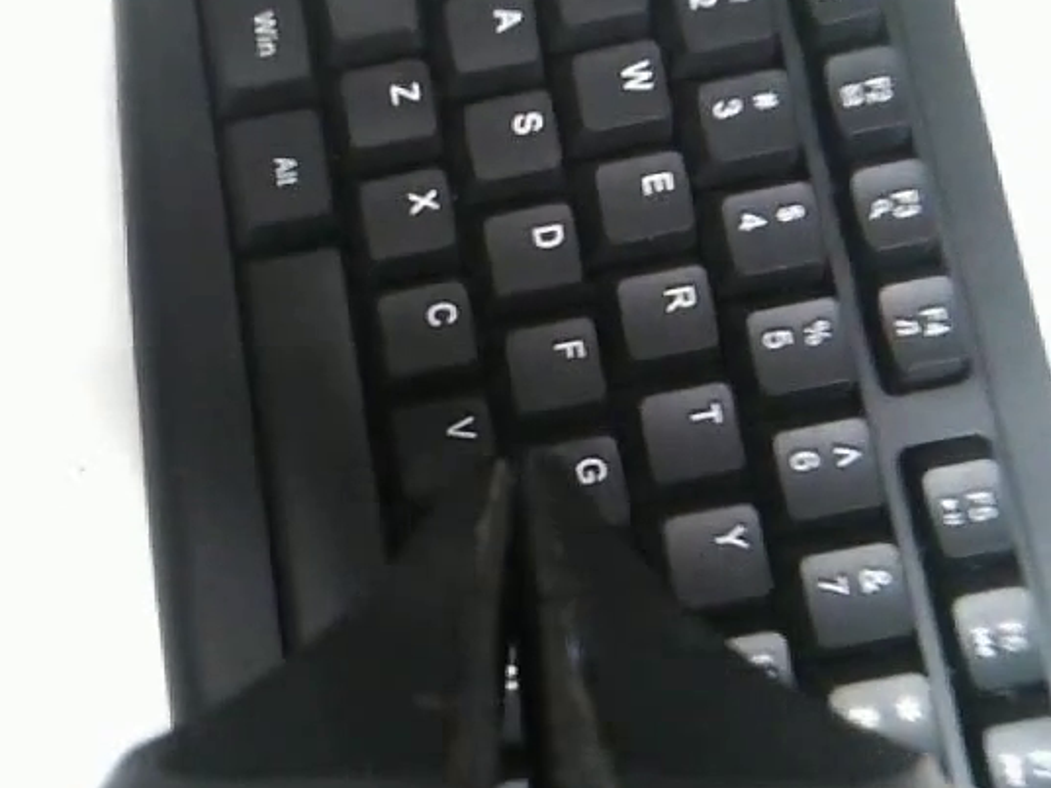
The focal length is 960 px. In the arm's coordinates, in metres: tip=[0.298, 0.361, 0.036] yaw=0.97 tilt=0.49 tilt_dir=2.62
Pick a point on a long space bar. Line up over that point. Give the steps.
Long space bar: pixel (306, 384)
Spot straight below the gripper: (516, 551)
Error right in the picture: about -0.034 m
Error up in the picture: about 0.025 m
Picture right, in the arm's axes = (cos(yaw), sin(yaw)) = (cos(0.97), sin(0.97)) = (0.565, 0.825)
Picture up, in the arm's axes = (-sin(yaw), cos(yaw)) = (-0.825, 0.565)
Move = error right * picture right + error up * picture up = -0.034 * (0.565, 0.825) + 0.025 * (-0.825, 0.565) = (-0.040, -0.014) m
Goal = tip + move = (0.298, 0.361) + (-0.040, -0.014) = (0.258, 0.347) m
Length of the move = sqrt((-0.040)^2 + (-0.014)^2) = 0.042 m
Lined up before the move (within 0.02 m)? 0.042 >= 0.02, so no
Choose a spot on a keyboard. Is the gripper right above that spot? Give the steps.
Keyboard: pixel (597, 171)
Spot straight below the gripper: (516, 551)
Error right in the picture: about 0.012 m
Error up in the picture: about 0.060 m
Picture right, in the arm's axes = (cos(yaw), sin(yaw)) = (cos(0.97), sin(0.97)) = (0.565, 0.825)
Picture up, in the arm's axes = (-sin(yaw), cos(yaw)) = (-0.825, 0.565)
Move = error right * picture right + error up * picture up = 0.012 * (0.565, 0.825) + 0.060 * (-0.825, 0.565) = (-0.043, 0.044) m
Goal = tip + move = (0.298, 0.361) + (-0.043, 0.044) = (0.255, 0.405) m
Length of the move = sqrt((-0.043)^2 + 0.044^2) = 0.062 m
Lined up (within 0.02 m)? 0.062 >= 0.02, so no
